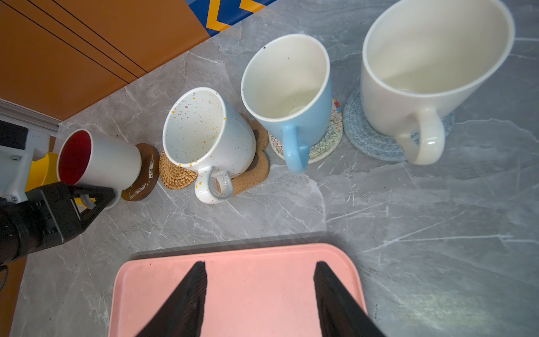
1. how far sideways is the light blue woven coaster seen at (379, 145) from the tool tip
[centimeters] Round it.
Close to 14 cm to the right.
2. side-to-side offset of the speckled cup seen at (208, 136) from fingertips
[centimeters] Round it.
About 8 cm to the left, I think.
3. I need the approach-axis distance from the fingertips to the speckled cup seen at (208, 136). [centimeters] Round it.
That'd be 22 cm.
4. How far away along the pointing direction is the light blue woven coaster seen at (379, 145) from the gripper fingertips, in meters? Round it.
0.14 m ahead.
